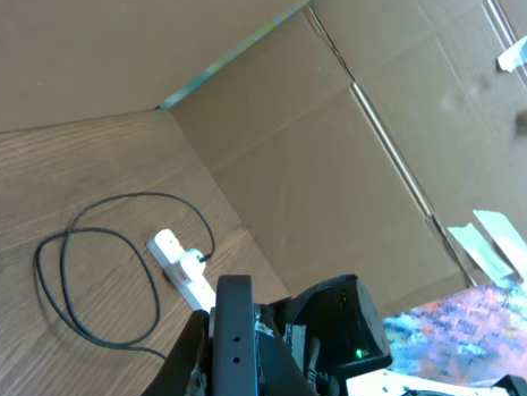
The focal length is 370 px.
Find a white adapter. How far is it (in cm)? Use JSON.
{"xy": [183, 264], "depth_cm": 65.8}
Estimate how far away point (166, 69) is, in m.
0.732
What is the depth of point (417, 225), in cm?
92.8
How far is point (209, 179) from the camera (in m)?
1.026
